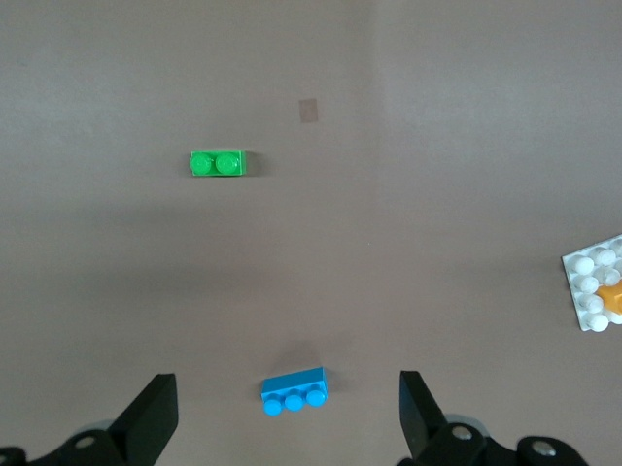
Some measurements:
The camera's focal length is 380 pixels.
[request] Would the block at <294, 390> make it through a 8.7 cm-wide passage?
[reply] yes
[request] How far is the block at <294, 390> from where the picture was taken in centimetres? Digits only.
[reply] 54.8
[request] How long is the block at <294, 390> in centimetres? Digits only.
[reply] 9.8
